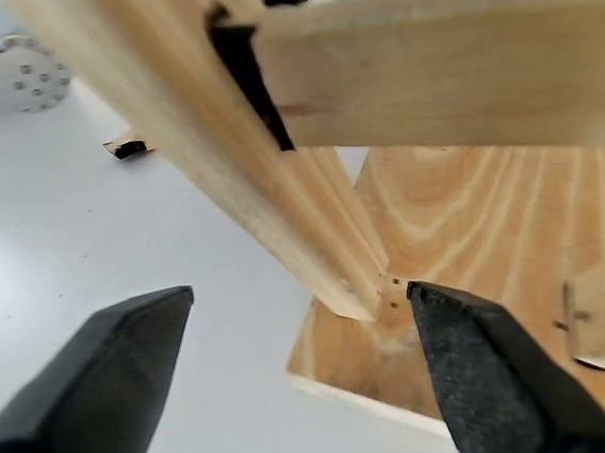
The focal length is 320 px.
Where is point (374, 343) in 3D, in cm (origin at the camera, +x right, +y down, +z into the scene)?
(3.2, 5.2, 13.7)

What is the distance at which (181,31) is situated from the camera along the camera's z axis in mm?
68

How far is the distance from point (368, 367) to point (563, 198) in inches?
5.64

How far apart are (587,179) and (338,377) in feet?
0.58

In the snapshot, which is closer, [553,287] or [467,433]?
[467,433]

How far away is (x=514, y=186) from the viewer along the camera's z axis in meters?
0.18

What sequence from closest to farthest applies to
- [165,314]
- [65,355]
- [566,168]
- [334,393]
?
[65,355] < [165,314] < [334,393] < [566,168]

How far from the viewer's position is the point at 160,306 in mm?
80

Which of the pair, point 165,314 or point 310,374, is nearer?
point 165,314

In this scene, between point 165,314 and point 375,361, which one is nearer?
point 165,314

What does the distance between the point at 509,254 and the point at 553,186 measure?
0.06m

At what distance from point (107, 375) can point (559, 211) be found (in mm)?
208

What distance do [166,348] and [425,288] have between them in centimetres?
7.3

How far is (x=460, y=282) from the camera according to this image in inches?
5.65

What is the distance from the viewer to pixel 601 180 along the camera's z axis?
0.585 ft

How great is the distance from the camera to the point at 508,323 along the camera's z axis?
2.56 inches

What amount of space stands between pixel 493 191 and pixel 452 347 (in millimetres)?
142

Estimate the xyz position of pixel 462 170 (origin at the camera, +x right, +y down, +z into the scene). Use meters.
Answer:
(0.098, -0.033, 0.199)

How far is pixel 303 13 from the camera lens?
0.06 metres

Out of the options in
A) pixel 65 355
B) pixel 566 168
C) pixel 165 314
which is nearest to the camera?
pixel 65 355

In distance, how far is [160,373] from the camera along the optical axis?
0.08 metres

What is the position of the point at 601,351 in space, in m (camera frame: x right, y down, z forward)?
(0.107, 0.045, 0.108)

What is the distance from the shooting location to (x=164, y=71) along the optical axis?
0.07 metres
